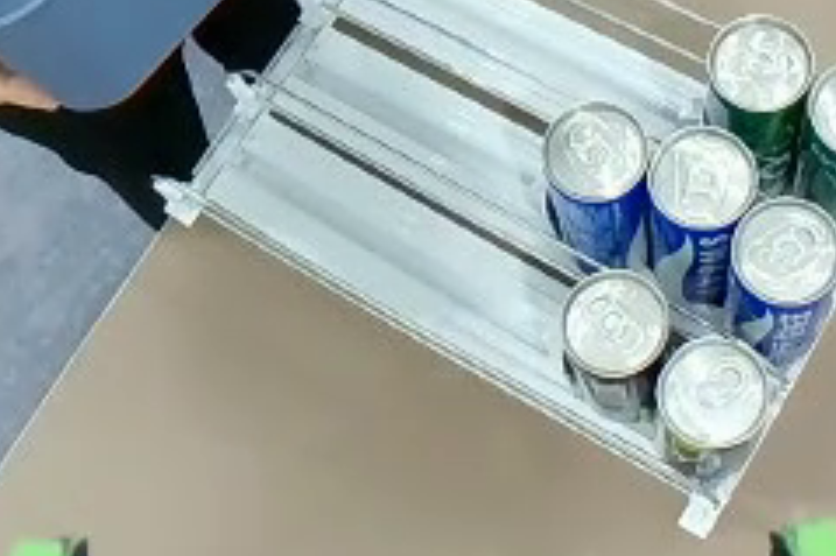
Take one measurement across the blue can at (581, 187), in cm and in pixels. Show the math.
Real size ≈ 4.6 cm
Edges: (547, 187), (645, 187)
Size in pixels = 645 - 547 = 98 px
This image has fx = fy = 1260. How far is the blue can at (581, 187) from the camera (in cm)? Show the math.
Depth = focal length · real size / size in pixels = 1260 · 4.6 / 98 = 59.1 cm
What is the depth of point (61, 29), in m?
0.485
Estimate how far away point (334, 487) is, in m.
0.694
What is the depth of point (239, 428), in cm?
71.7
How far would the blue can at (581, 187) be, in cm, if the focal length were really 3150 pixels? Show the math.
Depth = focal length · real size / size in pixels = 3150 · 4.6 / 98 = 147.9 cm
